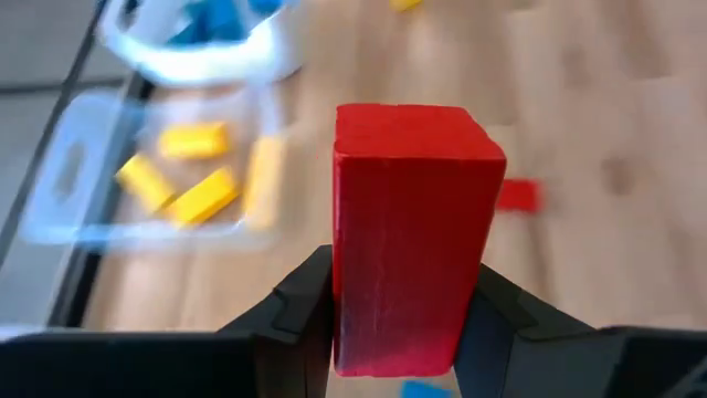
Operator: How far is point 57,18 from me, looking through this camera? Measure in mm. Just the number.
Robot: 1971
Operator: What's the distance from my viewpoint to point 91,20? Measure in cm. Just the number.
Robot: 192.1
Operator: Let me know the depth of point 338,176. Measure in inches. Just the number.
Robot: 2.4
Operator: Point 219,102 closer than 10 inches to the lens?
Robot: No
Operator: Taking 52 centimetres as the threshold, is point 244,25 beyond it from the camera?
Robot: No
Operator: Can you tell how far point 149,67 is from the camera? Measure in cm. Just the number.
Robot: 39.1
